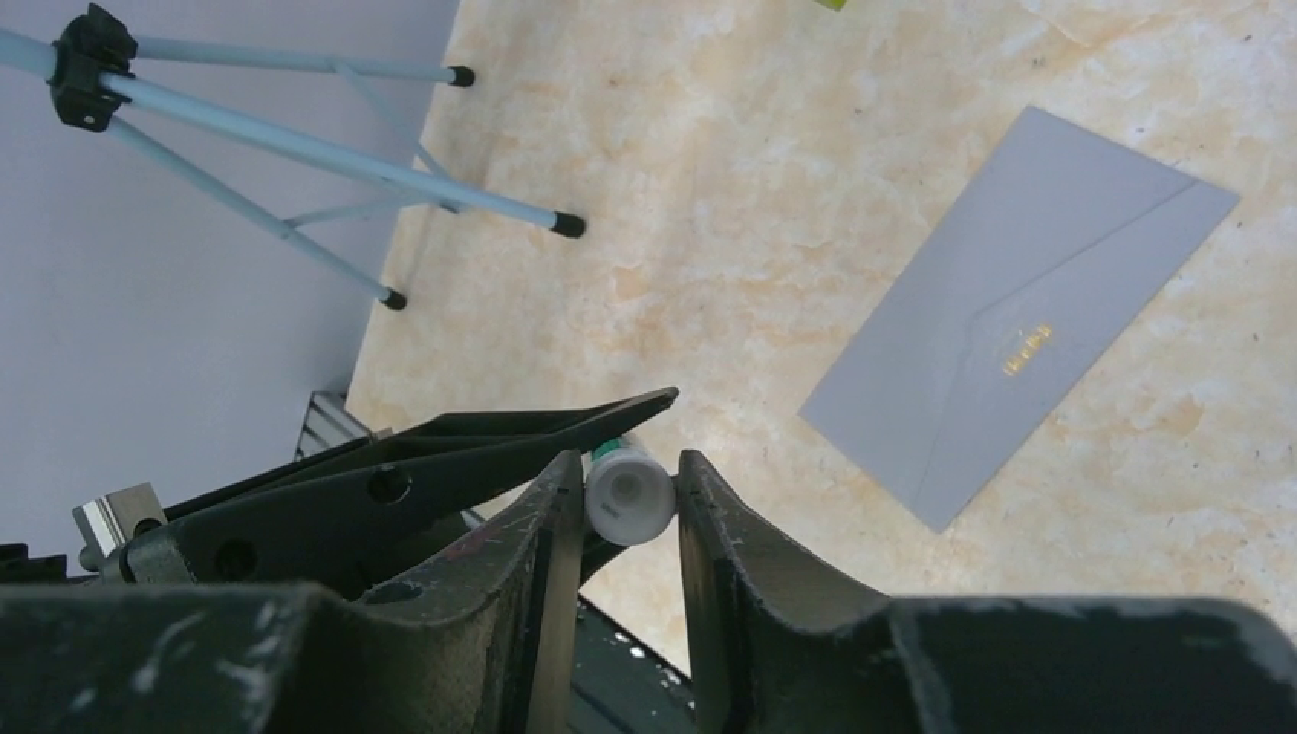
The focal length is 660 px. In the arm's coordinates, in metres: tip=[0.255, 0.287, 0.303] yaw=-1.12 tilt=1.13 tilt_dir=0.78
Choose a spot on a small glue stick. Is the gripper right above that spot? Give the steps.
Small glue stick: pixel (627, 480)
Going straight down, the gripper lands at: (631, 462)
Offset right in the image ≈ 0.001 m
Offset up in the image ≈ -0.004 m
Image right, in the arm's axes = (cos(yaw), sin(yaw)) = (cos(-1.12), sin(-1.12)) = (0.436, -0.900)
Image up, in the arm's axes = (-sin(yaw), cos(yaw)) = (0.900, 0.436)
Move = offset right · image right + offset up · image up = 0.001 · (0.436, -0.900) + (-0.004) · (0.900, 0.436) = (-0.003, -0.003) m
Target = tip + move = (0.255, 0.287) + (-0.003, -0.003) = (0.252, 0.284) m
Distance to move = √((-0.003)² + (-0.003)²) = 0.004 m
Lined up (within 0.02 m)? 0.004 < 0.02, so yes
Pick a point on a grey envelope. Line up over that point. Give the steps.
Grey envelope: pixel (1079, 222)
Going straight down, the gripper lands at: (631, 462)
Offset right in the image ≈ 0.090 m
Offset up in the image ≈ 0.130 m
Image right, in the arm's axes = (cos(yaw), sin(yaw)) = (cos(-1.12), sin(-1.12)) = (0.436, -0.900)
Image up, in the arm's axes = (-sin(yaw), cos(yaw)) = (0.900, 0.436)
Move = offset right · image right + offset up · image up = 0.090 · (0.436, -0.900) + 0.130 · (0.900, 0.436) = (0.156, -0.024) m
Target = tip + move = (0.255, 0.287) + (0.156, -0.024) = (0.411, 0.263) m
Distance to move = √(0.156² + (-0.024)²) = 0.158 m
Lined up already (within 0.02 m)? 0.158 ≥ 0.02, so no
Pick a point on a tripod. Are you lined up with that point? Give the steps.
Tripod: pixel (83, 64)
Going straight down, the gripper lands at: (631, 462)
Offset right in the image ≈ -0.358 m
Offset up in the image ≈ 0.222 m
Image right, in the arm's axes = (cos(yaw), sin(yaw)) = (cos(-1.12), sin(-1.12)) = (0.436, -0.900)
Image up, in the arm's axes = (-sin(yaw), cos(yaw)) = (0.900, 0.436)
Move = offset right · image right + offset up · image up = -0.358 · (0.436, -0.900) + 0.222 · (0.900, 0.436) = (0.044, 0.419) m
Target = tip + move = (0.255, 0.287) + (0.044, 0.419) = (0.299, 0.706) m
Distance to move = √(0.044² + 0.419²) = 0.421 m
Lined up (within 0.02 m)? 0.421 ≥ 0.02, so no
